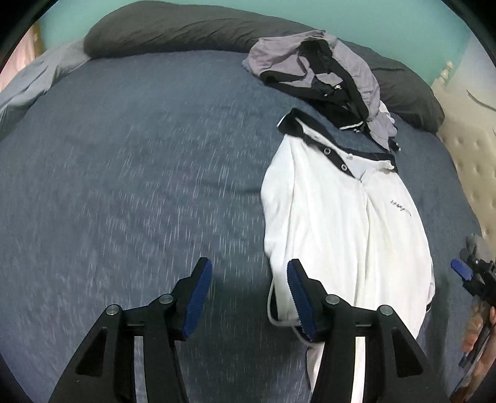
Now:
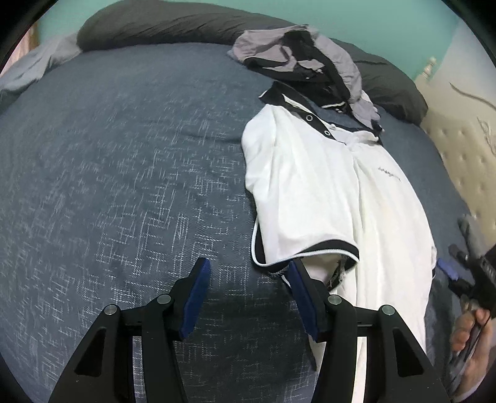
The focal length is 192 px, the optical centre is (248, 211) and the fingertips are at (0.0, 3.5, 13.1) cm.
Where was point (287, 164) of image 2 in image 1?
[303, 223]
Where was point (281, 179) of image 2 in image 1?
[296, 243]
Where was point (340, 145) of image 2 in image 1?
[355, 183]
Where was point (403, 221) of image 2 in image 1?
[406, 260]
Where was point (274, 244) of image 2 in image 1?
[286, 305]
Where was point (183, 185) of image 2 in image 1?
[208, 247]
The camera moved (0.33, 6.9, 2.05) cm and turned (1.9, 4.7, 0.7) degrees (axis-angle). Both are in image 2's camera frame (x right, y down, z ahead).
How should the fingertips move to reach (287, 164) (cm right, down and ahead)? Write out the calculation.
Match in image 1: (303, 223)
Lens distortion: small
Without the rotation = (303, 223) rotated by (-1.9, -4.7, -0.7) degrees = (287, 229)
Disparity in y = 229 - 164 = 65 px
Pixels from centre = 229 - 211 = 18 px
Depth = (focal length * move down - pixels from centre * move ahead) / disparity = (192 * 6.9 - 18 * 2.05) / 65 = (1324.8 - 36.9) / 65 = 1287.9 / 65 = 19.8 cm
Right of the camera: about 4.1 cm
Down from the camera: about -5.0 cm
From the fingertips = (right, down, depth) - fingertips = (4.1, -5.0, 19.8) - (0.0, 3.5, 13.1) = (4.1, -8.5, 6.7) cm
Between the fingers? no
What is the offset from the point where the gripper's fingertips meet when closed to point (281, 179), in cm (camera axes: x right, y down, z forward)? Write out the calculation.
Match in image 1: (296, 243)
Lens distortion: small
Without the rotation = (296, 243) rotated by (-1.9, -4.7, -0.7) degrees = (280, 248)
Disparity in y = 248 - 179 = 69 px
Pixels from centre = 248 - 211 = 37 px
Depth = (focal length * move down - pixels from centre * move ahead) / disparity = (192 * 6.9 - 37 * 2.05) / 69 = (1324.8 - 75.85) / 69 = 1248.95 / 69 = 18.1 cm
Right of the camera = (x - centre x) * depth / focal length = (281 - 248) * 18.1 / 192 = 3.1 cm
Down from the camera = (y - centre y) * depth / focal length = (179 - 211) * 18.1 / 192 = -3.0 cm
From the fingertips = (right, down, depth) - fingertips = (3.1, -3.0, 18.1) - (0.0, 3.5, 13.1) = (3.1, -6.5, 5.0) cm
Between the fingers? no
